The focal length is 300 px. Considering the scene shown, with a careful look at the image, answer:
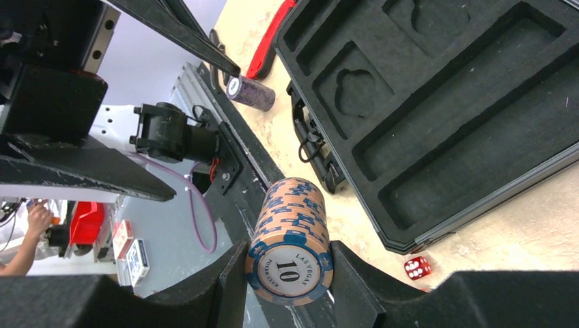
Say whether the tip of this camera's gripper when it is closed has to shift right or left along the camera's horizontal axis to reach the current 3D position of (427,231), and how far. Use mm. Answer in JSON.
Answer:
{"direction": "right", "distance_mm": 108}

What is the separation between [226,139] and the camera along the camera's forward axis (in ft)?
1.801

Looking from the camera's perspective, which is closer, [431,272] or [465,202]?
[465,202]

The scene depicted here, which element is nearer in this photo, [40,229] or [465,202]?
[465,202]

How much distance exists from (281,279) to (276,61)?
0.422m

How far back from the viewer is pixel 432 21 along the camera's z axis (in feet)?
0.914

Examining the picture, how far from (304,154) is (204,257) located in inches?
11.26

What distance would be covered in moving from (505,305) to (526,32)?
275mm

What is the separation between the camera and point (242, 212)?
1.585 ft

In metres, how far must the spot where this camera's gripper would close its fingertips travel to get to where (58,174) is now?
0.126

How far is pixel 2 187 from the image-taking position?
0.147 meters

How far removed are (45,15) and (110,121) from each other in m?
0.314

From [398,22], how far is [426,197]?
0.174 metres

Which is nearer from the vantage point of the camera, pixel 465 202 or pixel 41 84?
pixel 41 84

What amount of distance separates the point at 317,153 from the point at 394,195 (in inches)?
4.76

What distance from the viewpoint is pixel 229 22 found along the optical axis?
24.76 inches

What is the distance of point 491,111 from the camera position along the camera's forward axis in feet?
0.730

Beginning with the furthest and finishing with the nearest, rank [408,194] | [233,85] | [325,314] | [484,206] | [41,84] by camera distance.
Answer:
[233,85], [325,314], [408,194], [484,206], [41,84]

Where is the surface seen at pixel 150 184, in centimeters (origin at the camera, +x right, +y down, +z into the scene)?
(-8.7, 1.0, 17.8)

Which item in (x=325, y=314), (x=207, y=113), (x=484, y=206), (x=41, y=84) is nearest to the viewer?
(x=41, y=84)

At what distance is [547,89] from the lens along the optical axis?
21.1cm

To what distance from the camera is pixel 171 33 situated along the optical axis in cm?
14.1

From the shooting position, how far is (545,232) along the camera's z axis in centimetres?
22.4

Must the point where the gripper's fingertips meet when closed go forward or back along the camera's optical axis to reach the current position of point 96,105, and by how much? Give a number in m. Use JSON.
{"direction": "forward", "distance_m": 0.045}

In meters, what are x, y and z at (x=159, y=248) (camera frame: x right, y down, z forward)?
(-0.318, 0.189, 0.691)

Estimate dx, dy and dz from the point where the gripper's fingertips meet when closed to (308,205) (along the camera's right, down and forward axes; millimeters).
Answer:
(10, -16, 10)

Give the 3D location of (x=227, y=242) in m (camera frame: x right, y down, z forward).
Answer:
(-0.113, 0.127, 0.499)
